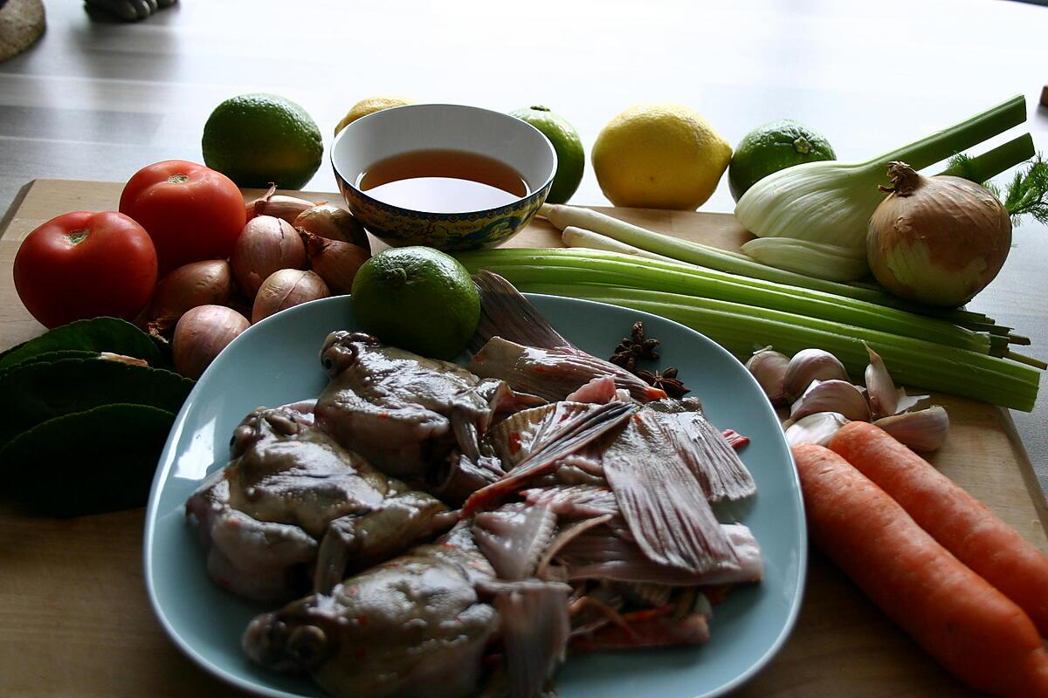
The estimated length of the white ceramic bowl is 5 in.
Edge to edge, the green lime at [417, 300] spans 2 in.
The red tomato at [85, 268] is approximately 3 in in width.
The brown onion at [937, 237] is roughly 3 in across.
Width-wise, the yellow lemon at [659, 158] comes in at 2 in.
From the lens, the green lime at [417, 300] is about 24 in away.
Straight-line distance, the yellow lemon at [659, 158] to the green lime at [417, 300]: 9 in.
